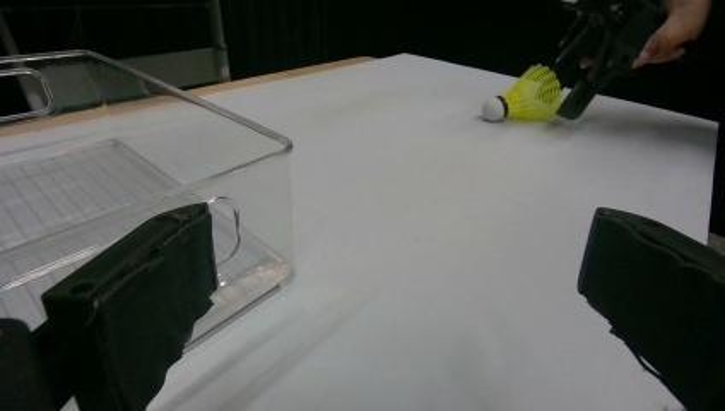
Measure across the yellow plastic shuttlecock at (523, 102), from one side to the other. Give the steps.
Real size ~ 5.5 cm
Edges: (511, 85), (538, 121)
Apparent size = sqrt((538 - 511)**2 + (121 - 85)**2) = 45 px
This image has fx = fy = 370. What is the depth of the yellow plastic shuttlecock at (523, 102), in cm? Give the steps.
Distance from the camera = focal length * real size / apparent size = 370 * 5.5 / 45 = 45.2 cm
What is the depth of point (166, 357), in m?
0.068
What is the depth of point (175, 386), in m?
0.147
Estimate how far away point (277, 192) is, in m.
0.163
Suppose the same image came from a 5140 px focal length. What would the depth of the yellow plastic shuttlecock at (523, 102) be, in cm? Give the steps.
Distance from the camera = focal length * real size / apparent size = 5140 * 5.5 / 45 = 628.2 cm
